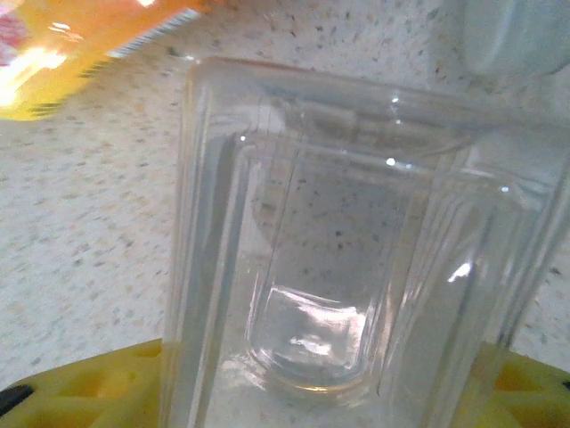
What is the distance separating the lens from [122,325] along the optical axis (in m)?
0.174

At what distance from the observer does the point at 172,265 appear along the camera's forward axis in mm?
161

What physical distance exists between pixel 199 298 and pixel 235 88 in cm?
9.5

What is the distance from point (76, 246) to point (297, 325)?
0.114m

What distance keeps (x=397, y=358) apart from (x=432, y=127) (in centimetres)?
8.8

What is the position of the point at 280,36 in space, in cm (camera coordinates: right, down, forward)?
(-0.2, -6.8, 13.0)

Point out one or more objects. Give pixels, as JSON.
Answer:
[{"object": "clear bottle", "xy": [356, 249]}]

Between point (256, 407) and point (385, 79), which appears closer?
point (385, 79)

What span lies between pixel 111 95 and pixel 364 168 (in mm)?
112

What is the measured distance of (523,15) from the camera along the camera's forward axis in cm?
7.8

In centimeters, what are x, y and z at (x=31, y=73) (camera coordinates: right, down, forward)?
(-7.6, -4.3, 10.3)

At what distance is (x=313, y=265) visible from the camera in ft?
0.480

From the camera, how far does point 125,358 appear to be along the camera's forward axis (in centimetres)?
7.2

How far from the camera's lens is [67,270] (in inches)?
6.83

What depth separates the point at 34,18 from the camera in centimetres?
9.0

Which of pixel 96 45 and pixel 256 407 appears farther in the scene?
pixel 256 407

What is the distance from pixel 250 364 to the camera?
0.536 ft

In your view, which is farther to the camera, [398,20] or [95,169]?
[95,169]
